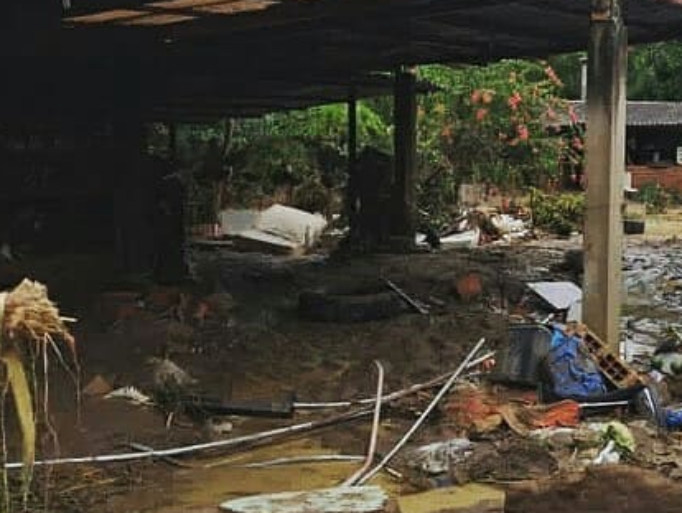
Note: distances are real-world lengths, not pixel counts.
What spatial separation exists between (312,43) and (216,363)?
500 cm

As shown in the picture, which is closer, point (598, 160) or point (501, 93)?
point (598, 160)

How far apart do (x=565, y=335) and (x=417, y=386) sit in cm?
138

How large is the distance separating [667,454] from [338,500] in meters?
3.03

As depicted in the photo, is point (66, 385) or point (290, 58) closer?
point (66, 385)

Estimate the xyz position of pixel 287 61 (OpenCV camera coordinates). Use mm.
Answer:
(-742, -2752, 14188)

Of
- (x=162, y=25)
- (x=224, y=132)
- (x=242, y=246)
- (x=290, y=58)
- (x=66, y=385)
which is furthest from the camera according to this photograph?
(x=224, y=132)

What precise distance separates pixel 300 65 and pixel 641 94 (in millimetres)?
23291

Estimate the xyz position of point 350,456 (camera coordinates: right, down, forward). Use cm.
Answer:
(7, 143, 720)

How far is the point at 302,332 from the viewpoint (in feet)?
35.4

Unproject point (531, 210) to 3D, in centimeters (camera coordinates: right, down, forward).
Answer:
(466, -113, 2395)

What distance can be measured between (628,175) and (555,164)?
19.0ft

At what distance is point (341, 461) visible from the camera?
7.10m

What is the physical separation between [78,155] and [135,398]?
4.93 m

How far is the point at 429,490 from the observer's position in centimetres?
661

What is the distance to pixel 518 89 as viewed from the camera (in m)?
23.6

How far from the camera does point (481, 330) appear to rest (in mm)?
10526

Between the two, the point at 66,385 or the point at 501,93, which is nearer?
the point at 66,385

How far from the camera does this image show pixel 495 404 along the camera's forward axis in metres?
8.12

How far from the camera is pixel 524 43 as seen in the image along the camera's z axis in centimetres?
1329

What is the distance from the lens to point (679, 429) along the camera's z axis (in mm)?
7607

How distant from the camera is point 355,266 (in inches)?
610

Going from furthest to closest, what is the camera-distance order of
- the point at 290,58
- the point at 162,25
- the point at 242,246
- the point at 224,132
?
the point at 224,132 → the point at 242,246 → the point at 290,58 → the point at 162,25
